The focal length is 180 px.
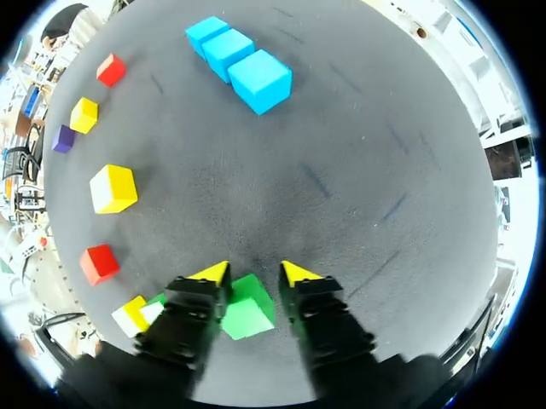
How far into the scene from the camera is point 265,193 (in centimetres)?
12.0

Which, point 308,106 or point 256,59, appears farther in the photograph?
point 308,106

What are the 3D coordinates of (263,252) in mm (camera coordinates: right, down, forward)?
(1, 37, 119)

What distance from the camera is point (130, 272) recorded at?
12.7 centimetres

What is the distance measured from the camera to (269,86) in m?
0.093

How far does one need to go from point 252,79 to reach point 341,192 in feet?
0.309

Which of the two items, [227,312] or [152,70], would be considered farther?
[152,70]

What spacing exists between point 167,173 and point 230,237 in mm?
69

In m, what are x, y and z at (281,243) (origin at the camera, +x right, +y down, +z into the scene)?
(0.013, 0.030, 0.118)

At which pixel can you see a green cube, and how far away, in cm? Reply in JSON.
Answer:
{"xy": [248, 309], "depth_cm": 9.1}

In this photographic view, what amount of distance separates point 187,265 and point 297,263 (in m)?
0.081

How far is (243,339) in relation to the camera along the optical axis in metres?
0.119

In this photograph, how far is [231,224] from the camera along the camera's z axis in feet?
0.396

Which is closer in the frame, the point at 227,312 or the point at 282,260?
the point at 227,312

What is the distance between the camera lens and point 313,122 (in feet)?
0.386

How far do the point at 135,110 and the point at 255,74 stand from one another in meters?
0.127

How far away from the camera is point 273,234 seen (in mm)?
119

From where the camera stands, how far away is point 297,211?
11.8 cm
